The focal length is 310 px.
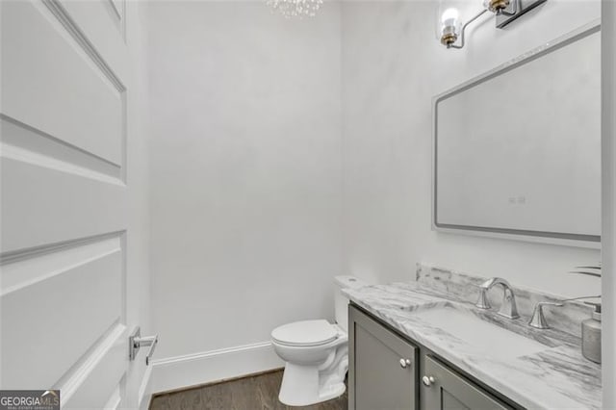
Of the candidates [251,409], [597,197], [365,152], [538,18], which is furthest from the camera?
[365,152]

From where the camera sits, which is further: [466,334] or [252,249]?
[252,249]

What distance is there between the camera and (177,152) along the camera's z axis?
2.23 meters

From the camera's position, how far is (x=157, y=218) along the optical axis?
2164 mm

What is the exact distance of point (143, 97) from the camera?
73.4 inches

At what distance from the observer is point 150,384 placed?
6.68 ft

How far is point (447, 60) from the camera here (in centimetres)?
162

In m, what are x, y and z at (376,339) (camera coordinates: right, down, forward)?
(0.29, 0.57, 1.33)

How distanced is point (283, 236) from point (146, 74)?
1.46m

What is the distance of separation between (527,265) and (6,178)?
60.3 inches

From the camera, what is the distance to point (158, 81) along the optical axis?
85.4 inches

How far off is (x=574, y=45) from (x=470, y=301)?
107 cm

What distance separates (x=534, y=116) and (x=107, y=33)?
4.61ft

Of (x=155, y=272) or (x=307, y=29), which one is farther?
(x=307, y=29)

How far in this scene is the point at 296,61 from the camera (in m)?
2.56

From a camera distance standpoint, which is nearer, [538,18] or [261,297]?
[538,18]

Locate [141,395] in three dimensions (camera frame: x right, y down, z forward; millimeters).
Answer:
(-880, 1002, 1655)

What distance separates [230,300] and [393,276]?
1.20 meters

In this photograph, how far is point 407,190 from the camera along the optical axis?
1.91m

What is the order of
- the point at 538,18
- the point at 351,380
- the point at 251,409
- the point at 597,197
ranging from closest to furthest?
the point at 597,197 → the point at 538,18 → the point at 351,380 → the point at 251,409

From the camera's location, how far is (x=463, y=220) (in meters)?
1.51

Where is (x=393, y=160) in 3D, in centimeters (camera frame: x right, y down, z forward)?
(55, -29, 204)

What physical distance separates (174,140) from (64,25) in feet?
6.03
